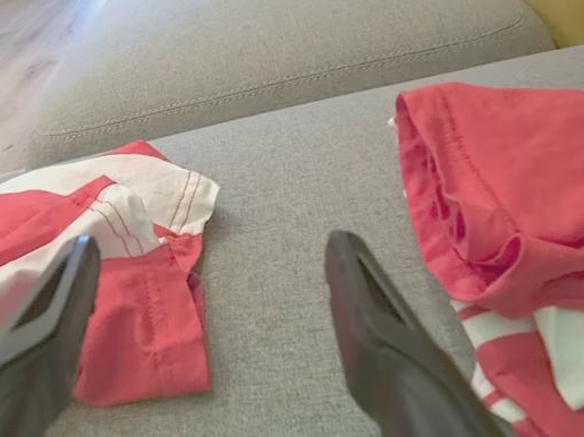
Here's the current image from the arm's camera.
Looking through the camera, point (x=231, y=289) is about 23.8 cm away.
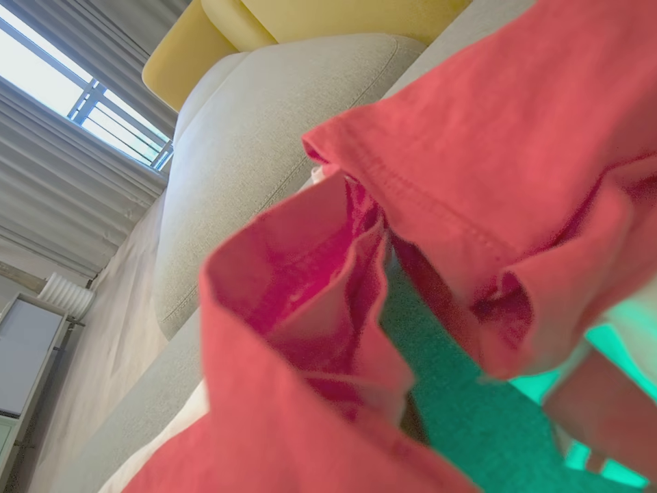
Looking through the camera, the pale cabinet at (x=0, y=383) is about 185.0 cm away.
